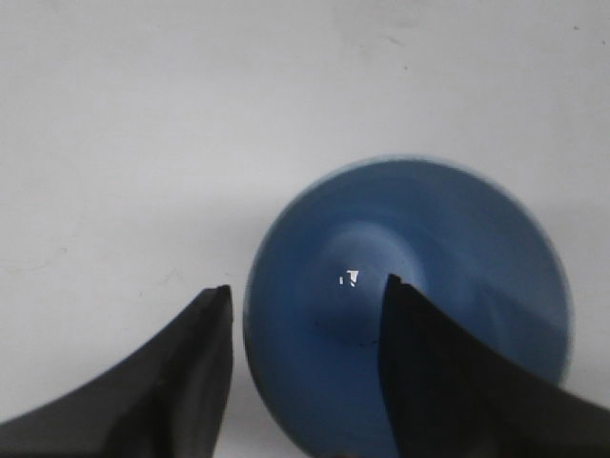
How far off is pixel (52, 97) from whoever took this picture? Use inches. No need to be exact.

7 in

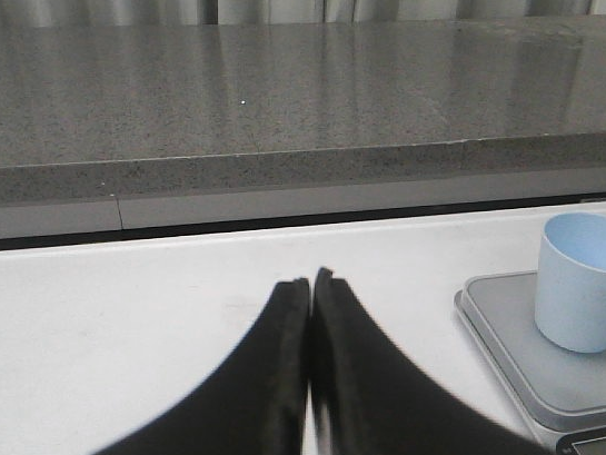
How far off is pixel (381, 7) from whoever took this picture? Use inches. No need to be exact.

44 in

